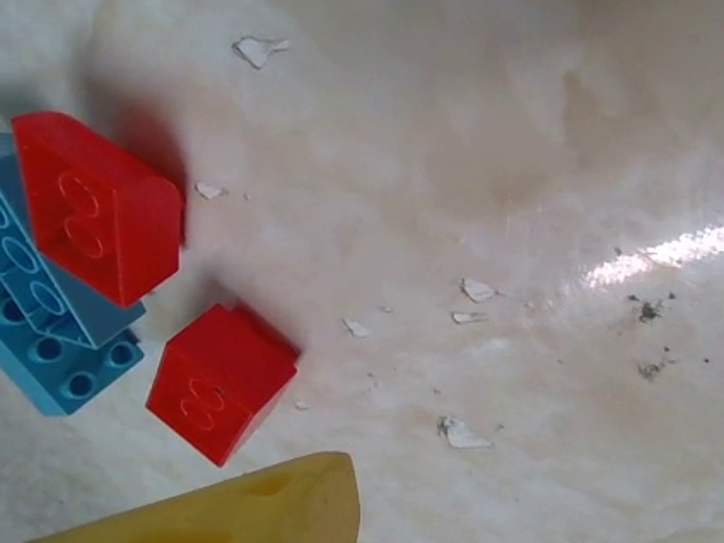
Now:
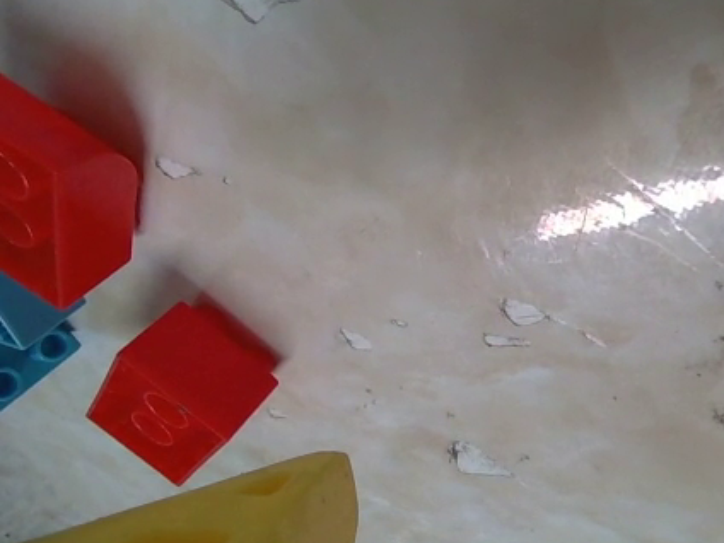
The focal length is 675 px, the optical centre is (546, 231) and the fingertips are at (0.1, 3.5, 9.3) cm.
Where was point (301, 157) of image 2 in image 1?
[300, 172]
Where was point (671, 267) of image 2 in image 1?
[581, 239]
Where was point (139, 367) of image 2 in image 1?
[184, 356]
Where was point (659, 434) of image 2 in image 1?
[600, 392]
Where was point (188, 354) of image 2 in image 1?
[223, 345]
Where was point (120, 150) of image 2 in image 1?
[166, 176]
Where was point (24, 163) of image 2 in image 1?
[94, 185]
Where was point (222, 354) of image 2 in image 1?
[251, 346]
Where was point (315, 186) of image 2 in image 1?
[312, 196]
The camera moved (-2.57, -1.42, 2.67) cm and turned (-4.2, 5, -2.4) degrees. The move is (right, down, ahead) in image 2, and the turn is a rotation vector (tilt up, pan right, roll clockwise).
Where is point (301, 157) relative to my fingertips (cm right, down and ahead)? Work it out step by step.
Same point in image 1: (300, 172)
Lens distortion: small
Without the rotation = (300, 172) rotated by (4.2, -5, 2.4) degrees = (232, 107)
Parallax in x = 232 - 301 = -69 px
Pixels from centre = 232 - 546 = -314 px
Depth = (focal length * move right - pixels from centre * move ahead) / parallax = (675 * (-2.57) - (-314) * 2.67) / (-69) = (-1734.75 - (-838.38)) / (-69) = -896.37 / (-69) = 13.0 cm
Right of the camera = (x - centre x) * depth / focal length = (301 - 546) * 13.0 / 675 = -4.7 cm
Down from the camera = (y - centre y) * depth / focal length = (157 - 231) * 13.0 / 675 = -1.4 cm
From the fingertips = (right, down, depth) - fingertips = (-4.7, -1.4, 13.0) - (0.1, 3.5, 9.3) = (-4.8, -4.9, 3.7) cm
Is that point where the fingertips would close? no
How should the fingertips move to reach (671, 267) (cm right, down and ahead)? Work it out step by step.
Same point in image 1: (581, 239)
Lens distortion: small
Without the rotation = (581, 239) rotated by (4.2, -5, 2.4) degrees = (523, 190)
Parallax in x = 523 - 671 = -148 px
Pixels from centre = 523 - 546 = -23 px
Depth = (focal length * move right - pixels from centre * move ahead) / parallax = (675 * (-2.57) - (-23) * 2.67) / (-148) = (-1734.75 - (-61.41)) / (-148) = -1673.34 / (-148) = 11.3 cm
Right of the camera = (x - centre x) * depth / focal length = (671 - 546) * 11.3 / 675 = 2.1 cm
Down from the camera = (y - centre y) * depth / focal length = (267 - 231) * 11.3 / 675 = 0.6 cm
From the fingertips = (right, down, depth) - fingertips = (2.1, 0.6, 11.3) - (0.1, 3.5, 9.3) = (2.0, -2.9, 2.0) cm
Is that point where the fingertips would close? no
